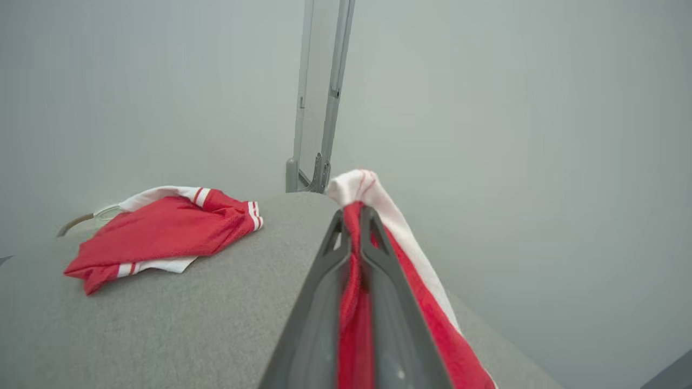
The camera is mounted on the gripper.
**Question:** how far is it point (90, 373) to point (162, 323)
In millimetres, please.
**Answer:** 61 mm

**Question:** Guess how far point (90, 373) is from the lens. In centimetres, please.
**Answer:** 21.1 cm

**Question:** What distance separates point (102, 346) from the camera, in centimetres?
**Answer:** 23.0 cm

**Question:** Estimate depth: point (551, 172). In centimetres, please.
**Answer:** 46.7 cm

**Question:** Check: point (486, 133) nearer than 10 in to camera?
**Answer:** Nope

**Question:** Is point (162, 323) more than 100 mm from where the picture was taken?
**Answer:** Yep

